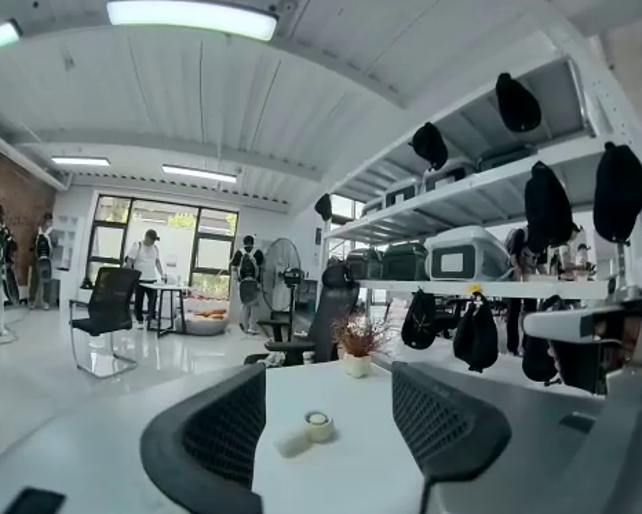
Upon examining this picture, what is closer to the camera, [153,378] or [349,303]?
[349,303]

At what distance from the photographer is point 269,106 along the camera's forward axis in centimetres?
210.9

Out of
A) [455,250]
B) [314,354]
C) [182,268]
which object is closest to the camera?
[455,250]

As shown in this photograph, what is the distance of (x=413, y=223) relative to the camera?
4.502 feet

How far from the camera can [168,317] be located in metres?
3.101

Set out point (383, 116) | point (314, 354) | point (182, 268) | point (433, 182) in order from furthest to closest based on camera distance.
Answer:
point (182, 268) > point (383, 116) > point (314, 354) > point (433, 182)

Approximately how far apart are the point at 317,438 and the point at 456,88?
241.8cm

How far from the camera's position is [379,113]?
210.0 cm

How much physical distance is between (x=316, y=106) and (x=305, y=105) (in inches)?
4.92

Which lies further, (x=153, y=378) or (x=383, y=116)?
(x=383, y=116)

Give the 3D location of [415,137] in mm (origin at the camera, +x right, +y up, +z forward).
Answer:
(458, 598, 898)

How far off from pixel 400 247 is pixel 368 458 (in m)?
1.093

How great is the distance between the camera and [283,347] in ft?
2.922

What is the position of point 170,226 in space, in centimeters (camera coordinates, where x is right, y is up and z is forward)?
(-328.6, 68.5, 400.2)

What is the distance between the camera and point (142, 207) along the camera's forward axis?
3.777 meters

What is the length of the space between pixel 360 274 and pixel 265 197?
13.150 ft

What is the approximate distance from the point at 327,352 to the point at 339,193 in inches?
56.62

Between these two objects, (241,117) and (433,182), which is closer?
(433,182)

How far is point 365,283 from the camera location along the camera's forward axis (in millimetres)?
1250

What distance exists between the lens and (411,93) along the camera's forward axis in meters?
1.694

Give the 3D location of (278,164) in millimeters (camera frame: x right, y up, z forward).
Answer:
(-684, 1499, 3214)

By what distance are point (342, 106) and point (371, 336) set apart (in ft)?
7.875

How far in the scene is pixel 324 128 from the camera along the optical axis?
2469mm
